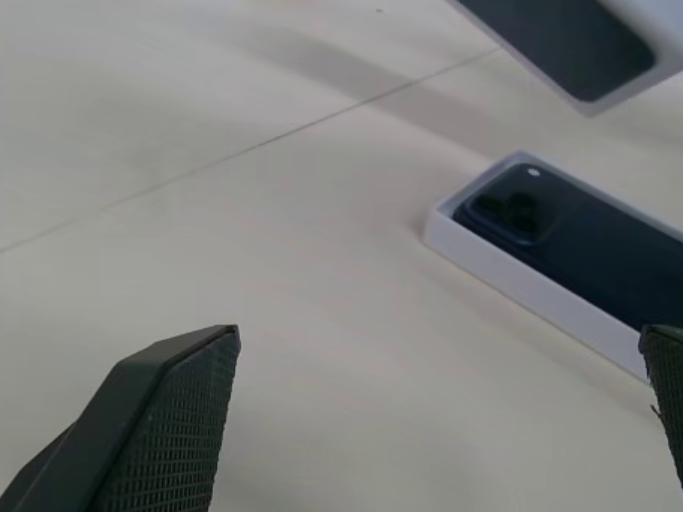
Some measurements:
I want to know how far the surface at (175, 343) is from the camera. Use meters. 0.088 meters
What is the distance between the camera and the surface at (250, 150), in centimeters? 31.6 centimeters
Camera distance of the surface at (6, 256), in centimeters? 24.3 centimeters
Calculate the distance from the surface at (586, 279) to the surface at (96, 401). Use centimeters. 21.9 centimeters
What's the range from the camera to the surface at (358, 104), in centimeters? 36.8 centimeters
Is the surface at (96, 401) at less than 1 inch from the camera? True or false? False
